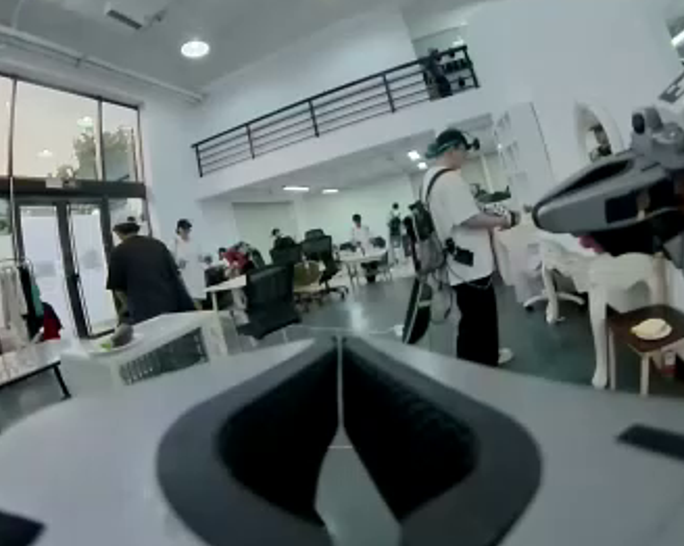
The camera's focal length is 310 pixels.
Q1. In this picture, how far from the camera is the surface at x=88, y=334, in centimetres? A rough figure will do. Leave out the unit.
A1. 446

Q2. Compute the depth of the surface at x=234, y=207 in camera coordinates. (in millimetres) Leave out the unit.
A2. 7853

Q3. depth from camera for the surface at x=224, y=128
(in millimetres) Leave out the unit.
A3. 6059

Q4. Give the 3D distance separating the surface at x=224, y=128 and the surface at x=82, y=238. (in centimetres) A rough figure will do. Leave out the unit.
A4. 360

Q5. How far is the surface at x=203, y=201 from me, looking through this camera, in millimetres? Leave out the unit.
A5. 6721

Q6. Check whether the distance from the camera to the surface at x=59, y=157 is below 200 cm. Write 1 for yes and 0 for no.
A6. 0

